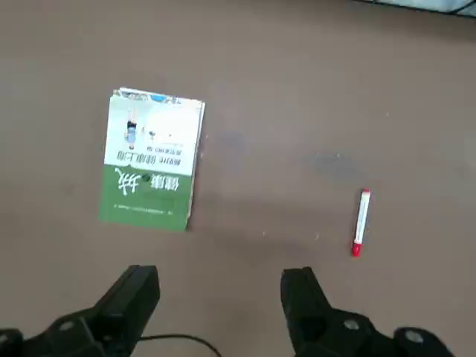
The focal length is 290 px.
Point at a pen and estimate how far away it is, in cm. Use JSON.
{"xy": [359, 222], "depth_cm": 59.9}
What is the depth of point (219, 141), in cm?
58.9
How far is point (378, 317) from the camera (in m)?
0.621
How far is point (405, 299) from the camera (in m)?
0.616
